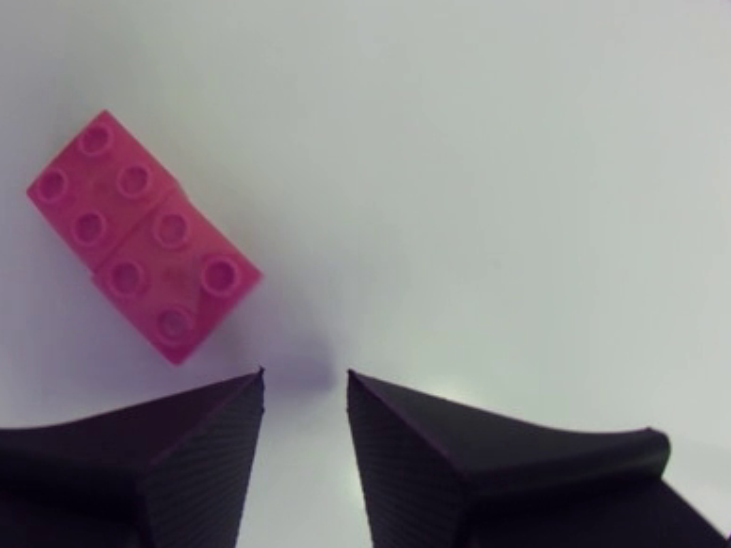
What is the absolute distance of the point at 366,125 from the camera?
129 mm

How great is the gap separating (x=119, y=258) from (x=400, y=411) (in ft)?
0.23

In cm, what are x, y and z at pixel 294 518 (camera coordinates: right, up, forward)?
(-2.0, -7.6, 11.7)

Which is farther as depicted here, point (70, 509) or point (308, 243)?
point (308, 243)

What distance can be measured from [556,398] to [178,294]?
0.435 ft

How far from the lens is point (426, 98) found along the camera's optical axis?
0.14 m

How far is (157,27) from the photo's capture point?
11.2 centimetres

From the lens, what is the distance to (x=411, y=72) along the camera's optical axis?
0.443 ft

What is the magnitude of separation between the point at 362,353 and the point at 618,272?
0.11 meters

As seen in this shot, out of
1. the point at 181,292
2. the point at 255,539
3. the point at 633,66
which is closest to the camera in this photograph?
the point at 181,292

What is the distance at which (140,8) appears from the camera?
111 millimetres

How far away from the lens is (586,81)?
160 millimetres

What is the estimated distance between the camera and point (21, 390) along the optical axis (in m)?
0.10

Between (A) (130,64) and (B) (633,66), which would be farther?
(B) (633,66)

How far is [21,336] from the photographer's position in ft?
0.32

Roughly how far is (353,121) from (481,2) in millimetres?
85

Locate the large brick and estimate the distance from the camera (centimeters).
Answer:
[140,236], 8.9 centimeters

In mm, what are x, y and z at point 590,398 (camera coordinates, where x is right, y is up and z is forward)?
(91, -49, 149)
